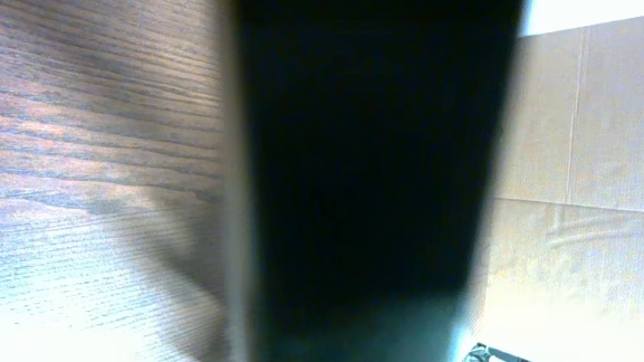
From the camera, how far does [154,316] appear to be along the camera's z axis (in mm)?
293

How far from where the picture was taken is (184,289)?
311 millimetres

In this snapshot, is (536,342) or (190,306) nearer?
(190,306)

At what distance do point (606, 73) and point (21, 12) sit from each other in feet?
3.248

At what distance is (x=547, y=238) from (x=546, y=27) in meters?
0.511

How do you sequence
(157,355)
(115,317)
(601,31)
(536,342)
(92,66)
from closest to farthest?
1. (92,66)
2. (115,317)
3. (157,355)
4. (601,31)
5. (536,342)

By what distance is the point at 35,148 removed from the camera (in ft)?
0.753

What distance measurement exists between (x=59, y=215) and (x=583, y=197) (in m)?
0.974

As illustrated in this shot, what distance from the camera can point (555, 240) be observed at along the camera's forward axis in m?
0.864

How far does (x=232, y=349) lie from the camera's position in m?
0.353

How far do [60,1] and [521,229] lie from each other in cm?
99.4

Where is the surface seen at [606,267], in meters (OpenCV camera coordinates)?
(0.652, 0.198, 0.797)

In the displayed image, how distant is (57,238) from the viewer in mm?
241

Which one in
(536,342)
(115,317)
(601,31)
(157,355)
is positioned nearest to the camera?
(115,317)

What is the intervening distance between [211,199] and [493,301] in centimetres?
91.5

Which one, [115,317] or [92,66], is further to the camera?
[115,317]

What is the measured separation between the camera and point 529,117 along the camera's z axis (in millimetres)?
888

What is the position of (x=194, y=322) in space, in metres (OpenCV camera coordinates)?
(-0.112, 0.124, 0.320)

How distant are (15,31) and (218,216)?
18.5 cm

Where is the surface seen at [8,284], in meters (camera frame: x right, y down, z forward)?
(-0.191, 0.063, 0.224)

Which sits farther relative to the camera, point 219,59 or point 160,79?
point 219,59

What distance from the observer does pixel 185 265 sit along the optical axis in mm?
310

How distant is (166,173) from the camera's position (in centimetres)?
29.2
